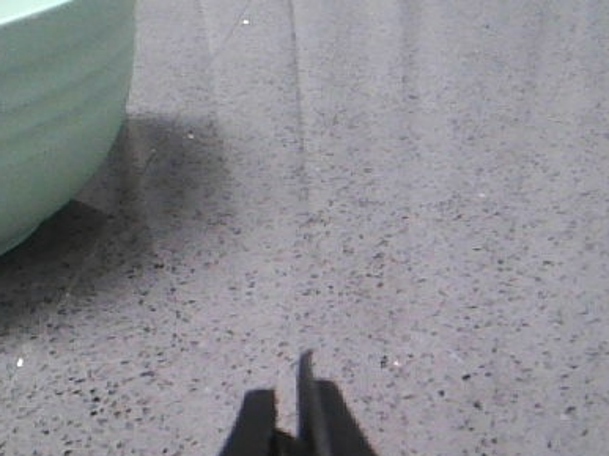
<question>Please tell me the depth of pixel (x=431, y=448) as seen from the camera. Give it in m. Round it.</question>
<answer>0.20 meters</answer>
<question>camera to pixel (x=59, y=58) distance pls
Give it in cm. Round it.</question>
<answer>23 centimeters</answer>
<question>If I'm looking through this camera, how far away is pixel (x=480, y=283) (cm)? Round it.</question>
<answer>26 centimeters</answer>
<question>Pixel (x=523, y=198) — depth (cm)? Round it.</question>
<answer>30 centimeters</answer>
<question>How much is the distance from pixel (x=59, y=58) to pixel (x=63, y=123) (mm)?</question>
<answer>22 millimeters</answer>
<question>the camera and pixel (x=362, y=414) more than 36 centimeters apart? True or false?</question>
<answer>false</answer>
